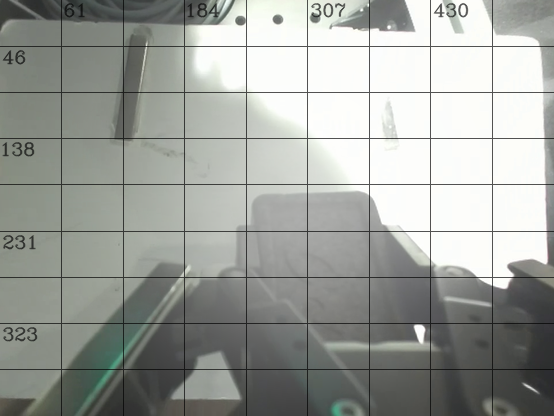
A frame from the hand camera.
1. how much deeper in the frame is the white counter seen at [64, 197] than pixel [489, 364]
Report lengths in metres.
0.134 m
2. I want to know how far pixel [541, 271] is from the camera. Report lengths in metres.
0.128 m
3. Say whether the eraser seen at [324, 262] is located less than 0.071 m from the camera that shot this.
no
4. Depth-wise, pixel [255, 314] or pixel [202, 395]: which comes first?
pixel [255, 314]
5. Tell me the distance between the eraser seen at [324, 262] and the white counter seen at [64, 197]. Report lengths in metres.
0.146 m
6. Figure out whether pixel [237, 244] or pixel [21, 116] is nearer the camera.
pixel [237, 244]
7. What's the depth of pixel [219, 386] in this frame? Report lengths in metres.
0.216 m
